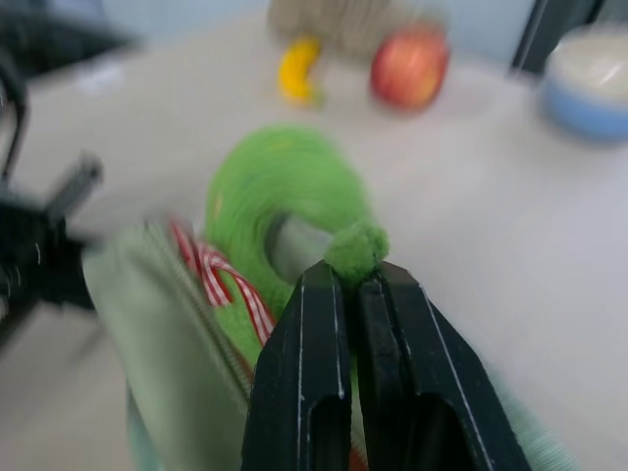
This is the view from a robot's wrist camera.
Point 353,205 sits 11.7 centimetres from the camera.
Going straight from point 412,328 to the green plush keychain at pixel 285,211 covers 6.6 centimetres.
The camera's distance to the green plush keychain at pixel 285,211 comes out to 12.3 centimetres.
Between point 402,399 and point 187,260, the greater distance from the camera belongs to point 187,260.
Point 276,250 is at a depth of 11.9 centimetres.
